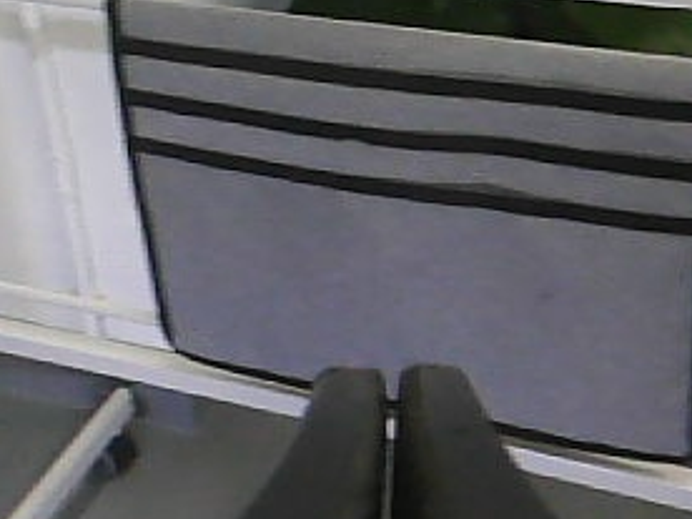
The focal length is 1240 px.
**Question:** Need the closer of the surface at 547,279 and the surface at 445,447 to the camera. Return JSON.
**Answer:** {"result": "surface at 445,447"}

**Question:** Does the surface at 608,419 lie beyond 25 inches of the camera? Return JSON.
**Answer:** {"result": true}

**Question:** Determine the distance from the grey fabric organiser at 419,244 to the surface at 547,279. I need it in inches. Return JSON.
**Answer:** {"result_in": 3.4}

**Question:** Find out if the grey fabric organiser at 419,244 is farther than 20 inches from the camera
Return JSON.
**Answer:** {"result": true}

